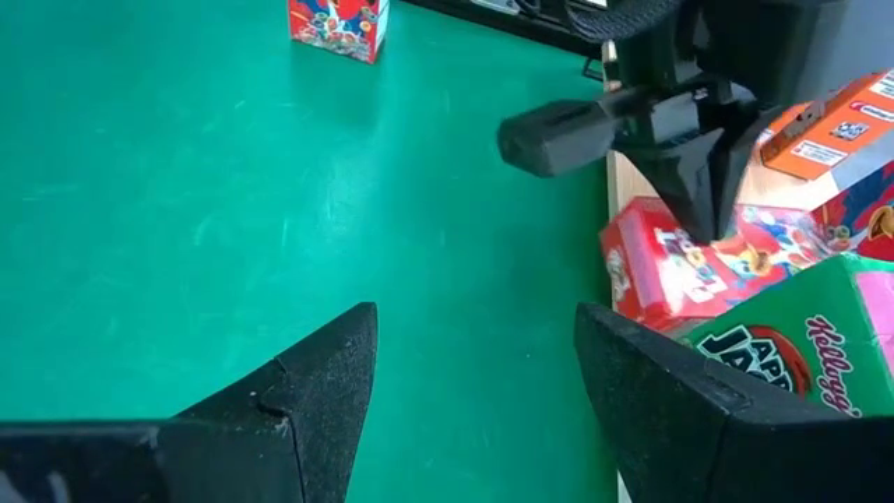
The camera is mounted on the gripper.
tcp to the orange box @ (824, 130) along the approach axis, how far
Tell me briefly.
23.2cm.

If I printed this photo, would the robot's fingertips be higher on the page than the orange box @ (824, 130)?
No.

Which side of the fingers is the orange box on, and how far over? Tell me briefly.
Close to 25.9cm right.

